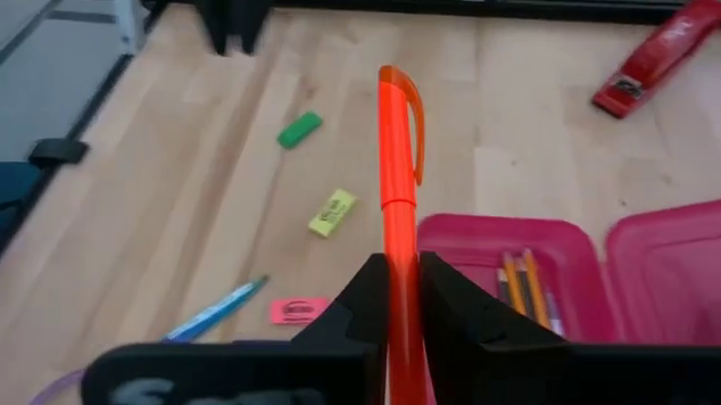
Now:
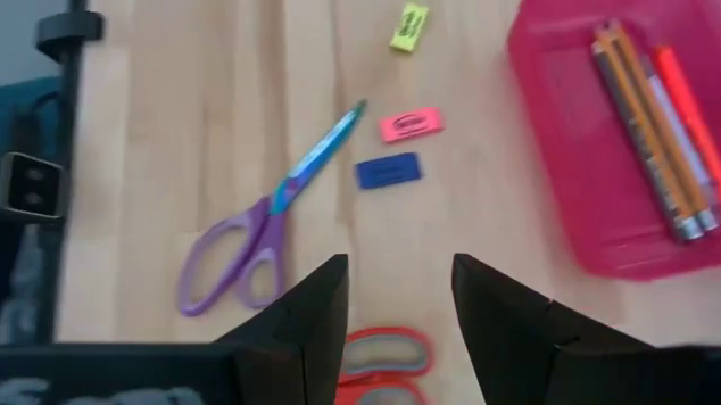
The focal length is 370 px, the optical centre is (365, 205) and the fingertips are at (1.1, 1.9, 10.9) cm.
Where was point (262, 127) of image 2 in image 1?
[168, 278]
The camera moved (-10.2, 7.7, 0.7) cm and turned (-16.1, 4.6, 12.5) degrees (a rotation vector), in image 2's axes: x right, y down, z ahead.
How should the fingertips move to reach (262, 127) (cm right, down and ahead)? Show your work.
Match in image 1: (168, 278)
Lens distortion: small
Without the rotation = (168, 278) rotated by (16.1, -4.6, -12.5) degrees = (145, 219)
Shift in x = 145 - 262 = -117 px
Pixels from centre = 145 - 365 = -220 px
Depth = (focal length · move right - pixels from centre · move ahead) / shift = (370 · (-10.2) - (-220) · 0.7) / (-117) = (-3774 - (-154)) / (-117) = -3620 / (-117) = 30.9 cm
Right of the camera = (x - centre x) · depth / focal length = (262 - 365) · 30.9 / 370 = -8.6 cm
Down from the camera = (y - centre y) · depth / focal length = (127 - 205) · 30.9 / 370 = -6.5 cm
Offset = (right, down, depth) - fingertips = (-8.6, -6.5, 30.9) - (1.1, 1.9, 10.9) = (-9.7, -8.4, 20.0) cm
If I closed now, would that point be between the fingertips? no
